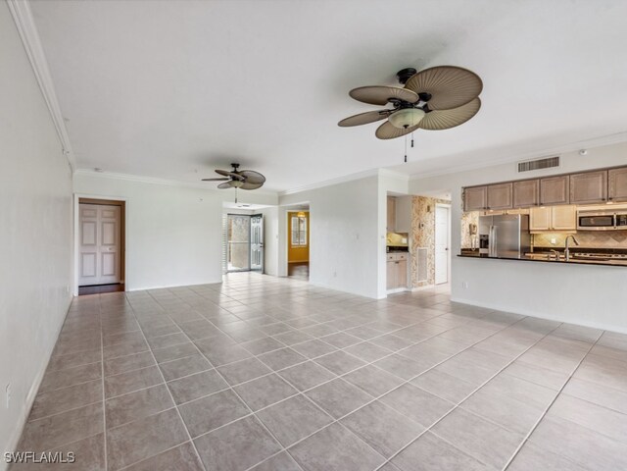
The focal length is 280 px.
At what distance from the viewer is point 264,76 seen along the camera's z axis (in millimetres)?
2486

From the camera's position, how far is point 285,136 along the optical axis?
3.99 metres

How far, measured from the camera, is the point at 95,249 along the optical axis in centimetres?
752

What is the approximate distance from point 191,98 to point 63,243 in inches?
125

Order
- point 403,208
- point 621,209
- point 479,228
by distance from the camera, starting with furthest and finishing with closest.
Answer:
point 403,208 → point 479,228 → point 621,209

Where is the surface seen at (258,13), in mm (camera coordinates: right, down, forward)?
(-351, -1408, 1793)

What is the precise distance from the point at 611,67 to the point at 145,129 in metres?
4.90

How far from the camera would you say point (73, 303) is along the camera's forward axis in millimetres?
5434

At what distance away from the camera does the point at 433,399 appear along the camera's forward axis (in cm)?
226

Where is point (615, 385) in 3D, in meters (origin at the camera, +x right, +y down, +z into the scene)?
(2.68, 1.32, 2.51)

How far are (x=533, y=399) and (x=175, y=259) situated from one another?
731 centimetres

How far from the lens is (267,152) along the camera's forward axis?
472cm

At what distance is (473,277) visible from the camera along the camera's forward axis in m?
5.45

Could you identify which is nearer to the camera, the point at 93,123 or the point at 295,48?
the point at 295,48

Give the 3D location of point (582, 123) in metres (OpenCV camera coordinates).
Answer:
(3.32, -1.38, 3.49)

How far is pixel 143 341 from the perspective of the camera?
349 cm

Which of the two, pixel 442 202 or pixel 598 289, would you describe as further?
pixel 442 202

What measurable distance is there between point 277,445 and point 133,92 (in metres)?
3.31

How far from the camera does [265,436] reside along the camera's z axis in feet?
6.07

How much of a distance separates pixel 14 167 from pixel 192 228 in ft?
19.3

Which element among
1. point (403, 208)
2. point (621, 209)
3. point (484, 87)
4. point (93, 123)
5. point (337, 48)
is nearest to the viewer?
point (337, 48)

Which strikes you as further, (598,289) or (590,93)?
(598,289)

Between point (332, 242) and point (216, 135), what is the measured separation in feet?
12.9
